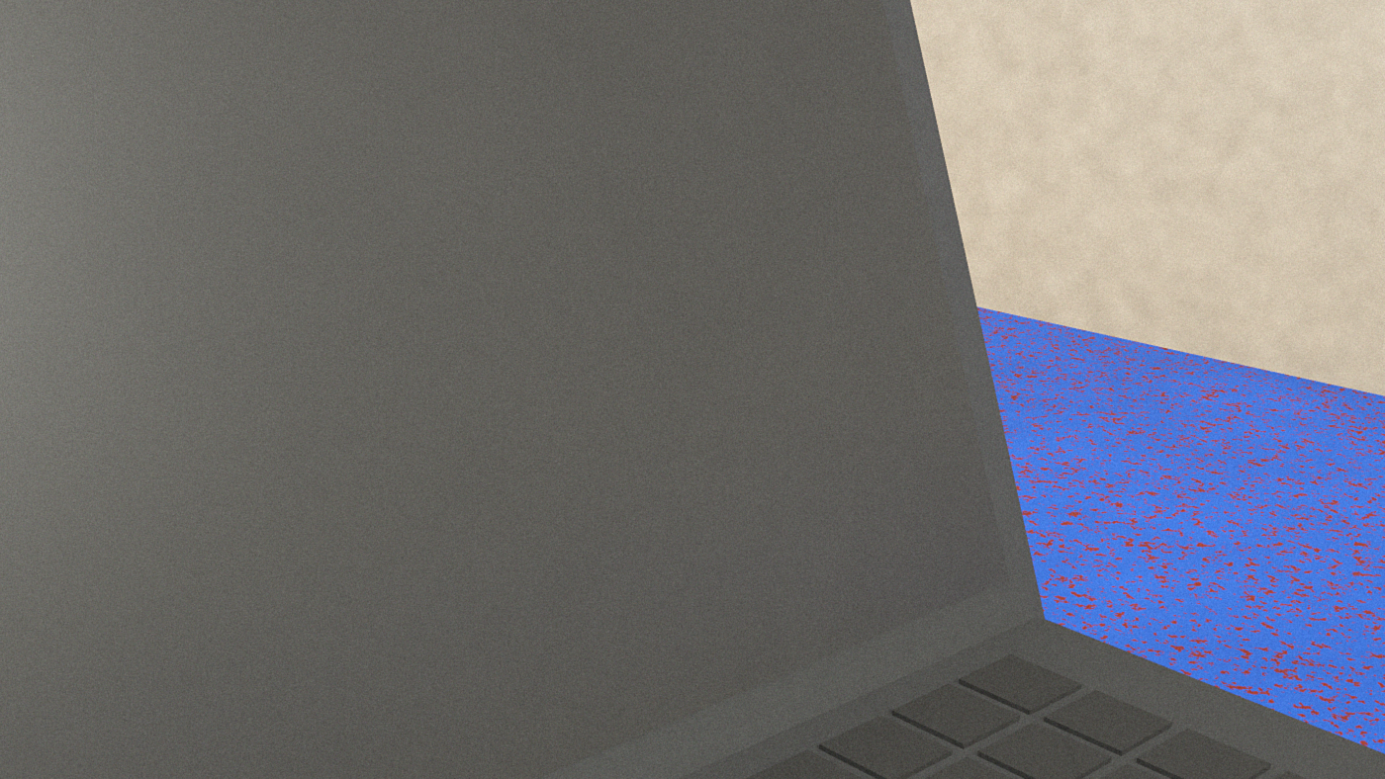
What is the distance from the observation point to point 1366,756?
297mm

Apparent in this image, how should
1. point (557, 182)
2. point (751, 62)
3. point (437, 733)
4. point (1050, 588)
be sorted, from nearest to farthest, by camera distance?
1. point (437, 733)
2. point (557, 182)
3. point (751, 62)
4. point (1050, 588)

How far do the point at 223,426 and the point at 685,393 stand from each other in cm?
8.5

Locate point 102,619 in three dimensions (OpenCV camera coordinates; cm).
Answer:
(-7.6, 3.0, 22.2)

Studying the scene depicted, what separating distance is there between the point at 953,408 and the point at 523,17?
0.117 m

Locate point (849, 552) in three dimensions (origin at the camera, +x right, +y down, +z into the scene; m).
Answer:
(0.029, 0.030, 0.314)

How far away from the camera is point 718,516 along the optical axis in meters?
0.294

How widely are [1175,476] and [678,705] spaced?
0.229 metres

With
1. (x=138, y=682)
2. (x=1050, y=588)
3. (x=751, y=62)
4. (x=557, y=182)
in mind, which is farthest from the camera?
(x=1050, y=588)

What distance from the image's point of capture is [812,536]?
308 mm

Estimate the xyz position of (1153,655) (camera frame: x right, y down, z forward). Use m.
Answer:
(0.096, 0.056, 0.360)

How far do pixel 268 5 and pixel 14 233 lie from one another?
52mm

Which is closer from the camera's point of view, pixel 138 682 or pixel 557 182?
pixel 138 682

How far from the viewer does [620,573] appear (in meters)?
0.279

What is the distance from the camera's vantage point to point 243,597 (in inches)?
9.28

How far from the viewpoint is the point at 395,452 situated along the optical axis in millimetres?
254

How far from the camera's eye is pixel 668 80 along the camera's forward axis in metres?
0.299

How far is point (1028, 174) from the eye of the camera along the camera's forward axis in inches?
127.77

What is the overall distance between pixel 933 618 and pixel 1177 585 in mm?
95

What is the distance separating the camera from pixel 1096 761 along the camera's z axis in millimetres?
290

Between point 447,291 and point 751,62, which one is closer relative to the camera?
point 447,291

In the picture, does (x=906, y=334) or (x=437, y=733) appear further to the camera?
(x=906, y=334)
